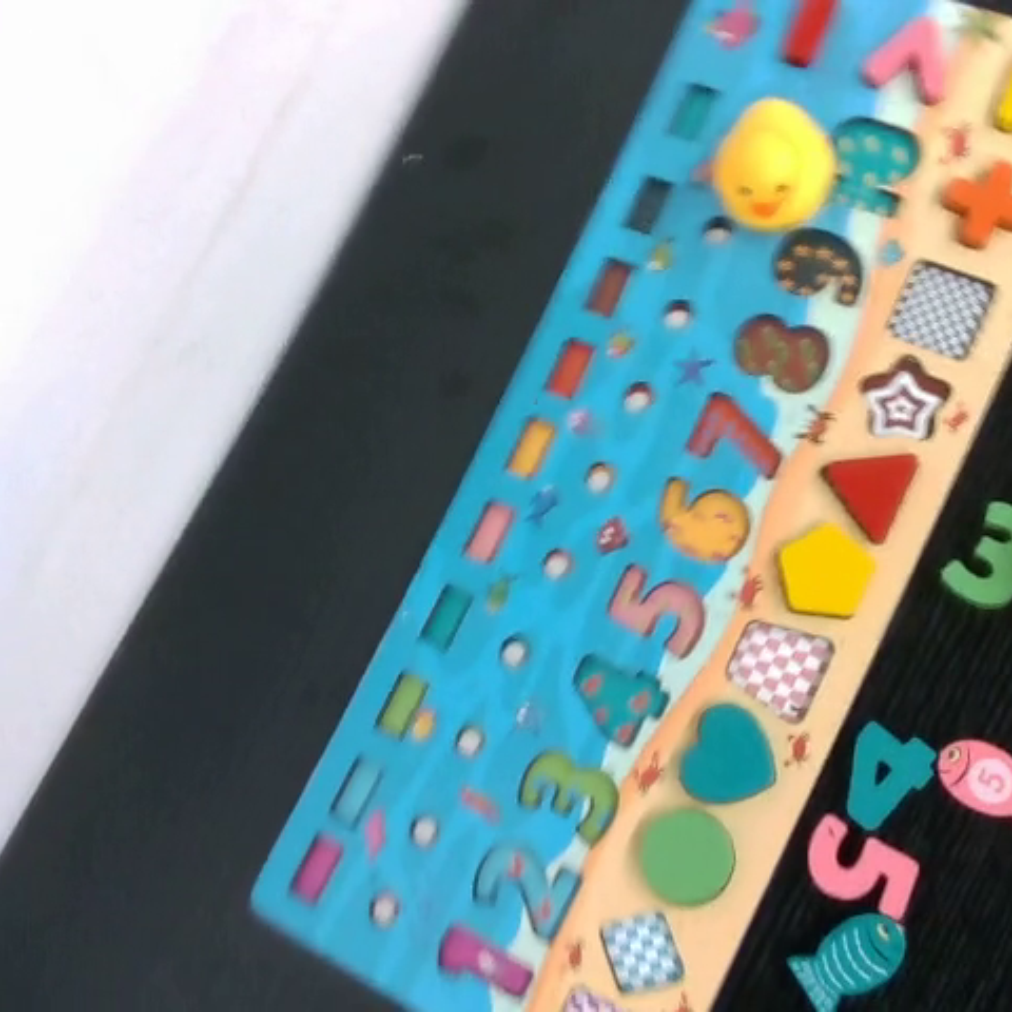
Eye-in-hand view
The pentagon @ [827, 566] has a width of 0.034 meters.
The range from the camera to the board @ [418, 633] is 0.515 meters.
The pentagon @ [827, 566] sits 0.479 meters from the camera.
